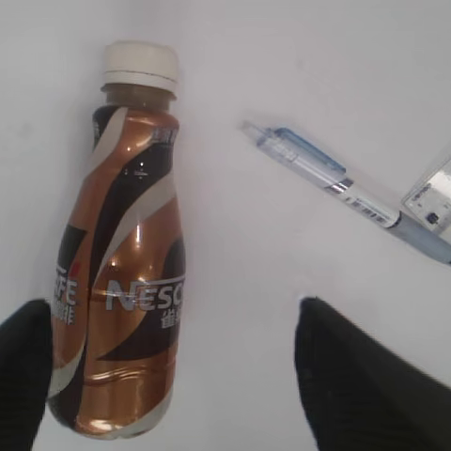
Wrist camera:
<question>How far the fingers are from the bottle, in centimetres? Digits only.</question>
<answer>6.6</answer>
